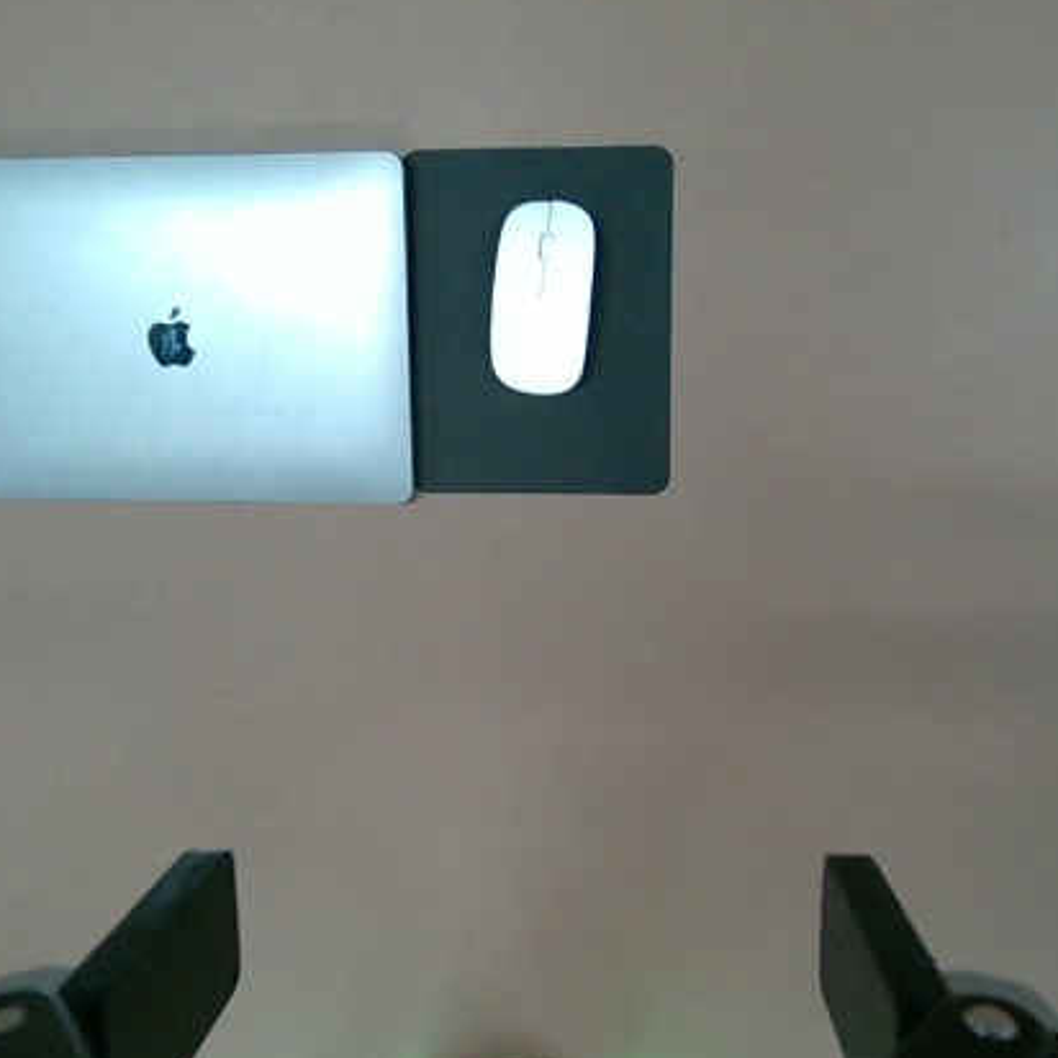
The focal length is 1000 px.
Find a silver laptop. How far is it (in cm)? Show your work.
Position in the image: (168, 327)
Endpoints: (166, 159), (172, 498)
Size in the image = √((172 − 166)² + (498 − 159)²) = 339 px
True size ≈ 20.8 cm
Distance = focal length × true size ÷ size in the image = 1000 × 20.8 ÷ 339 = 61.4 cm
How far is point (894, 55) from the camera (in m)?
0.569
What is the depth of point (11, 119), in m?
0.608
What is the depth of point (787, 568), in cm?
63.0
